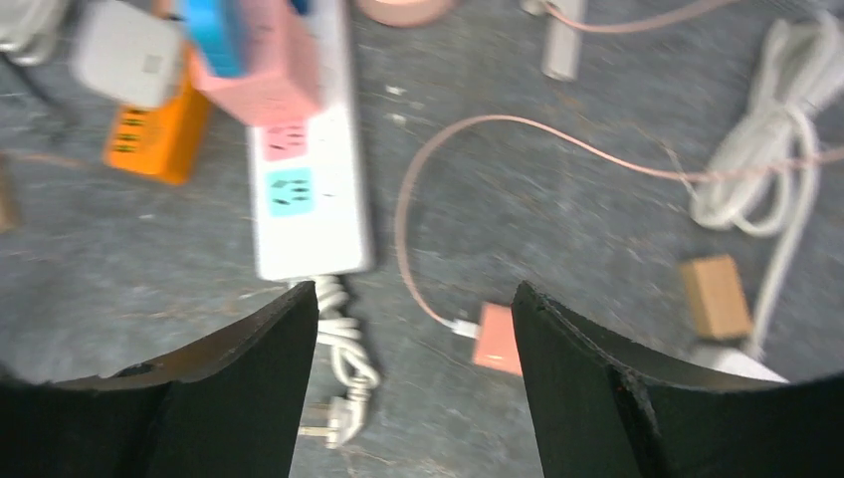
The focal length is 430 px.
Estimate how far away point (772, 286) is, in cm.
28.2
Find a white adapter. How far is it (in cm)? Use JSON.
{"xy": [306, 161], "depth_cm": 31.1}
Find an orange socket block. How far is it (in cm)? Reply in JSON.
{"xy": [156, 134], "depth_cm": 32.6}
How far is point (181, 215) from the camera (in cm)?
34.9
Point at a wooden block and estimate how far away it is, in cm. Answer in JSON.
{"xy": [711, 273], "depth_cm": 27.9}
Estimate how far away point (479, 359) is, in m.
0.284
